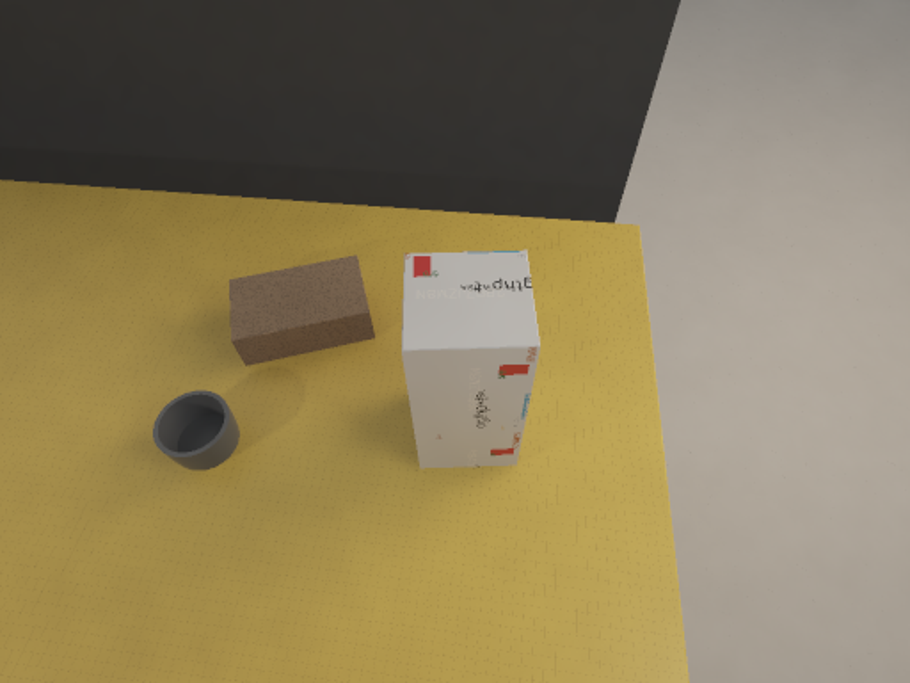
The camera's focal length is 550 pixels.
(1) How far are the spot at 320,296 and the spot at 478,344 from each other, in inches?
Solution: 11.7 inches.
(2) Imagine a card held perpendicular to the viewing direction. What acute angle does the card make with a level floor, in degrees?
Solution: 35°.
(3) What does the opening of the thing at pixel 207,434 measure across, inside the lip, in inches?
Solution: 2.5 inches.
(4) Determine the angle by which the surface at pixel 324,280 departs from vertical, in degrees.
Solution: 90°.
